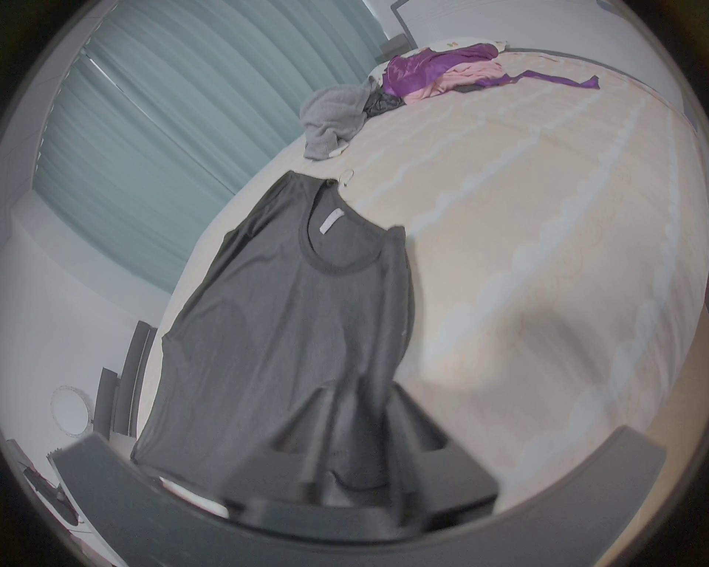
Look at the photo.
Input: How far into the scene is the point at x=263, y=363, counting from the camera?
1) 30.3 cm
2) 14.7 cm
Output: 2
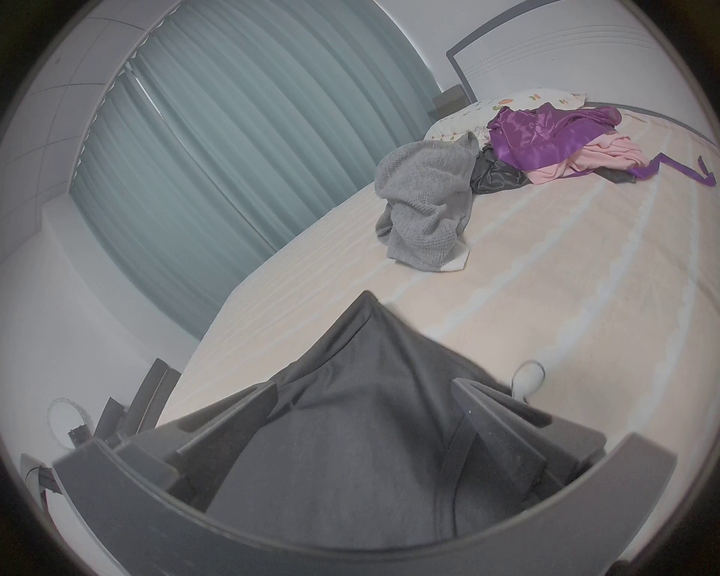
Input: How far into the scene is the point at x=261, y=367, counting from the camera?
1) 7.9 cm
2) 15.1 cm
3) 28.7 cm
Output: 3
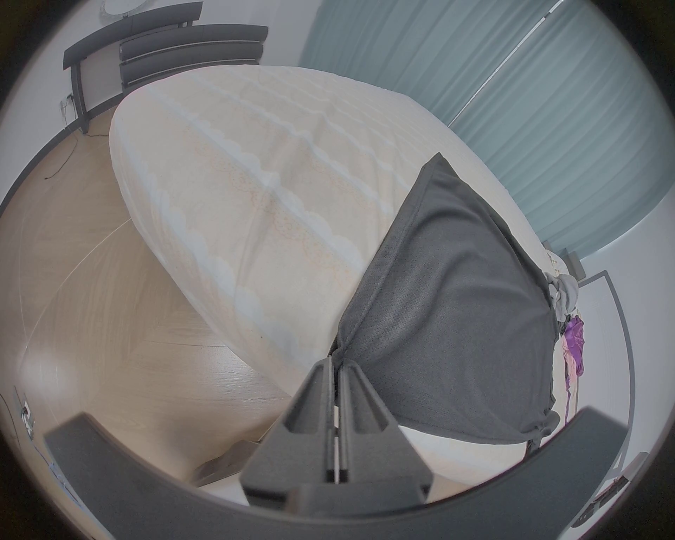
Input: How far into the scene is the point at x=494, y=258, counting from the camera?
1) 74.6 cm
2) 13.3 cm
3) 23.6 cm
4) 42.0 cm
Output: 3
